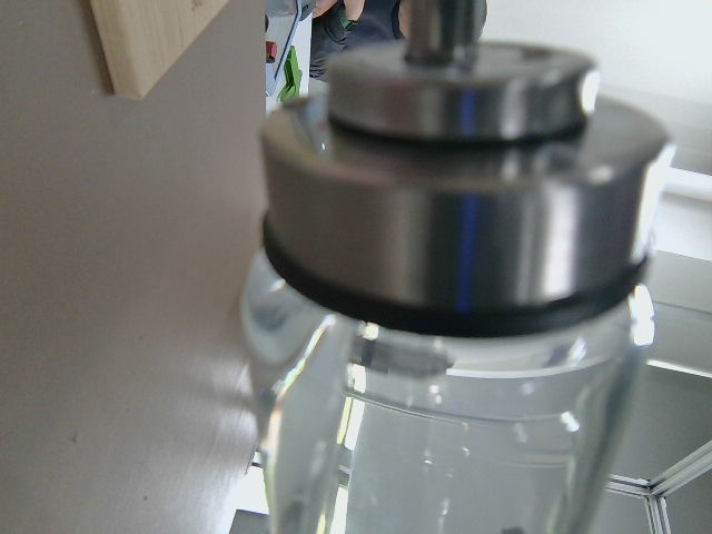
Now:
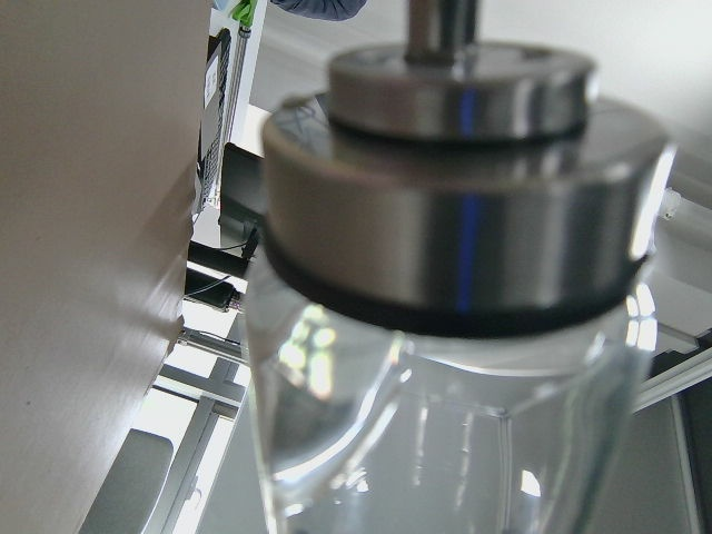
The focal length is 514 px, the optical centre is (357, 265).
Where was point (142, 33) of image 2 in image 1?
[210, 132]
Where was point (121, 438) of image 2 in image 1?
[229, 521]
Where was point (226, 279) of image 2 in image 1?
hidden
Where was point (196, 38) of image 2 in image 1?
[255, 126]
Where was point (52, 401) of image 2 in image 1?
[166, 492]
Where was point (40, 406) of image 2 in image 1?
[156, 500]
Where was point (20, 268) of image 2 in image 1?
[128, 368]
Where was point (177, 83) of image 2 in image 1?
[244, 171]
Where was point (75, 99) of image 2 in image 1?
[160, 203]
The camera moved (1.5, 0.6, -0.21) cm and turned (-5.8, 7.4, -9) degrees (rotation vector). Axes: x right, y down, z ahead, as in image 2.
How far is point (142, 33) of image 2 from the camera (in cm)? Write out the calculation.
In image 1: (210, 132)
Lens distortion: small
With the camera's turn undone = (210, 132) rotated by (5.8, -7.4, 9) degrees = (158, 38)
Shift in x = 158 - 142 = 16 px
Pixels from centre = 158 - 357 = -199 px
Depth = (focal length * move right - pixels from centre * move ahead) / shift = (514 * 1.5 - (-199) * (-0.21)) / 16 = (771 - 41.79) / 16 = 729.21 / 16 = 45.6 cm
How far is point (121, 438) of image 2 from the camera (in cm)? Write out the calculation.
In image 1: (229, 521)
Lens distortion: small
With the camera's turn undone = (229, 521) rotated by (5.8, -7.4, 9) degrees = (128, 441)
Shift in x = 128 - 121 = 7 px, too small to triangulate
Estimated depth ≈ 101.4 cm
